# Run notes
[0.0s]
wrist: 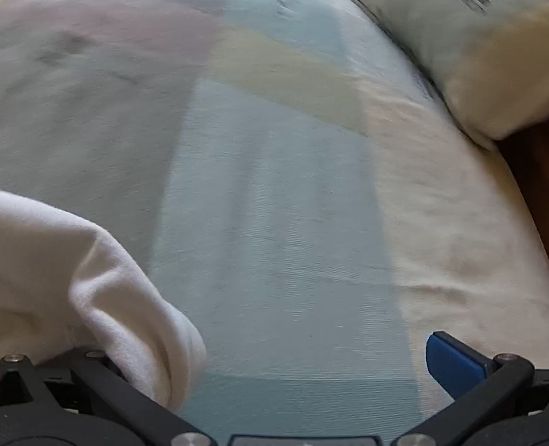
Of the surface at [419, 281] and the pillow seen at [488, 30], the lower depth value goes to the surface at [419, 281].
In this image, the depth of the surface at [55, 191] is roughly 8.0 inches.
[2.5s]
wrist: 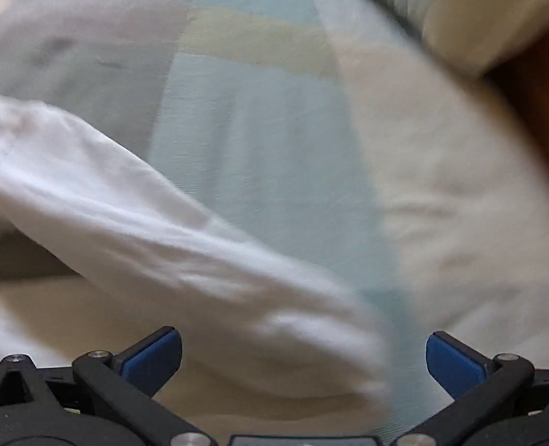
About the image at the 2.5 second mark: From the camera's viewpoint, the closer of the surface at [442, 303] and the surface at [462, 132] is the surface at [442, 303].
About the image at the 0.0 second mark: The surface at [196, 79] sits 12.2 inches from the camera.
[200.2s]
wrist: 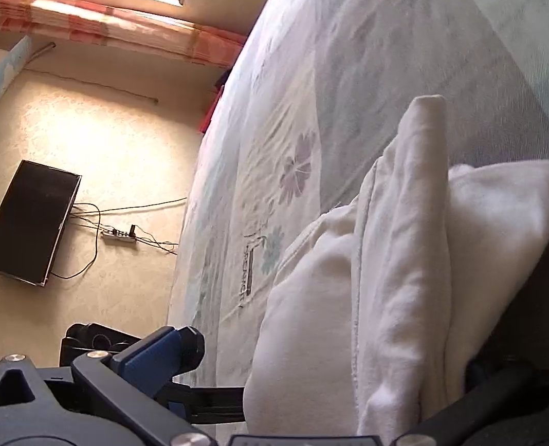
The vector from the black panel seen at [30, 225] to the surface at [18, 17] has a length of 73.7 inches.
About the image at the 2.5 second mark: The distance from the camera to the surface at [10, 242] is 7.2 inches.
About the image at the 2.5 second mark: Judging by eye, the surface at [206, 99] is 12.2 inches from the camera.
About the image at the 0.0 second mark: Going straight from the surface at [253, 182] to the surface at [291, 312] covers 3.8 inches.
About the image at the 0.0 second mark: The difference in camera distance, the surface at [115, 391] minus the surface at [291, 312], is -5.8 inches.
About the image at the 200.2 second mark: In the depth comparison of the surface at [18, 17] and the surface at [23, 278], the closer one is the surface at [23, 278].
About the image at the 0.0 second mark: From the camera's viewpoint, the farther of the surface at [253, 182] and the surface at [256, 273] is the surface at [253, 182].
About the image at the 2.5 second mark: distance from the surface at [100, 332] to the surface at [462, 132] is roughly 16.6 inches
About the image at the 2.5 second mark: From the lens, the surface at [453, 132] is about 15.8 inches away.
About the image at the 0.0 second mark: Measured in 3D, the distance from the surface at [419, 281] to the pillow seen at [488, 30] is 16.0 inches.
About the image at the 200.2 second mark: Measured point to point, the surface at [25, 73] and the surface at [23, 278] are 73.1 inches apart.
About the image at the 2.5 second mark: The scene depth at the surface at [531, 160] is 17.2 inches.
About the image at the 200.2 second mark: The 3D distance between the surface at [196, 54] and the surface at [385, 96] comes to 107.4 inches.
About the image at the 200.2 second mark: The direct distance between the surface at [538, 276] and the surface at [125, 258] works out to 90.0 inches.
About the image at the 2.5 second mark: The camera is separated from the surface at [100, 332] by 7.1 inches.
